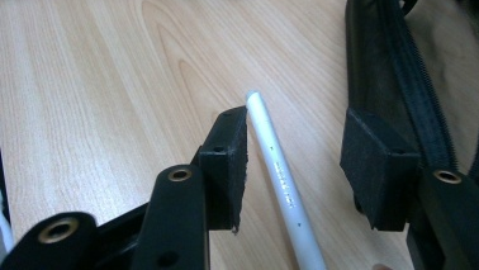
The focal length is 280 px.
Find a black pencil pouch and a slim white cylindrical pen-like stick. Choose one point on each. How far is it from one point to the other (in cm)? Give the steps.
Black pencil pouch: at (427, 89), depth ≈ 12.4 cm
Slim white cylindrical pen-like stick: at (307, 249), depth ≈ 14.3 cm
Offset across the image ≈ 9.6 cm
Depth offset = 14.3 - 12.4 = 1.9 cm
Total distance = √(offset across the image² + depth offset²) = √(9.6² + 1.9²) = 9.8 cm
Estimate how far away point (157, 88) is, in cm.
20.5
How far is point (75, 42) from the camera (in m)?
0.225
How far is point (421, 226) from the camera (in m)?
0.070
